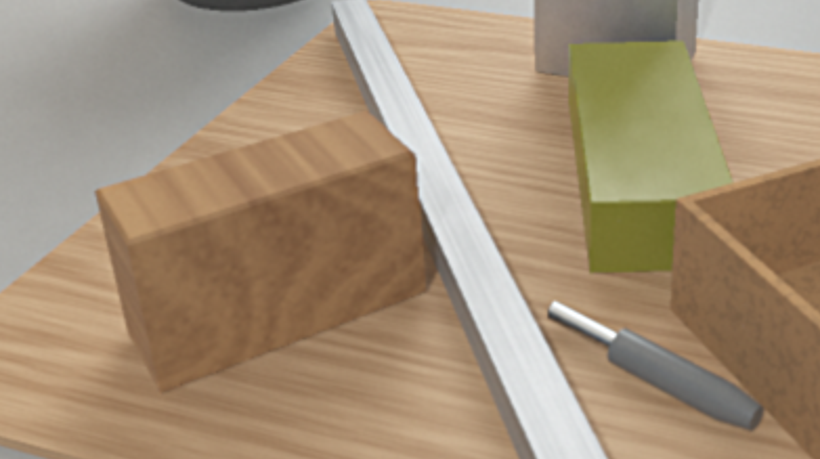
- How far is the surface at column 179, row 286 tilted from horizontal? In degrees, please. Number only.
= 90
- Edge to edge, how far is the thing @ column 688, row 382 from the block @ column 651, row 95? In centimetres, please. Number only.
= 1.8
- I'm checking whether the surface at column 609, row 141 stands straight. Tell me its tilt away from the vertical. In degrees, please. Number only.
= 90
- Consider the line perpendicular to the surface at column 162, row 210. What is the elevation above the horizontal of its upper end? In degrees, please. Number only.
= 90
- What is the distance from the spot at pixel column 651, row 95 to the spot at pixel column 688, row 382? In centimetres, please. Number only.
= 9.6
